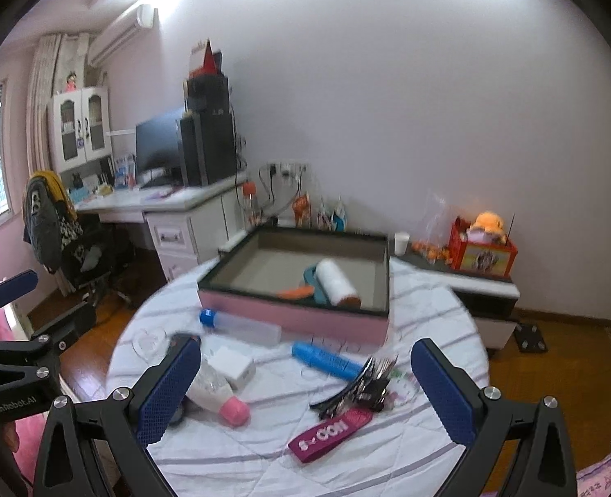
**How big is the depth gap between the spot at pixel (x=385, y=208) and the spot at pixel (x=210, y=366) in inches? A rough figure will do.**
Taking the spot at pixel (x=210, y=366) as the reference, the spot at pixel (x=385, y=208) is farther away by 39 inches.

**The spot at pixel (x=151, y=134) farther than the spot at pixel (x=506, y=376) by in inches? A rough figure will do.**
The depth gap between the spot at pixel (x=506, y=376) and the farther spot at pixel (x=151, y=134) is 18 inches.

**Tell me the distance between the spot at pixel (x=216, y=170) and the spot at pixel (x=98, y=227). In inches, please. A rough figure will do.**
The 3D distance between the spot at pixel (x=216, y=170) and the spot at pixel (x=98, y=227) comes to 38 inches.

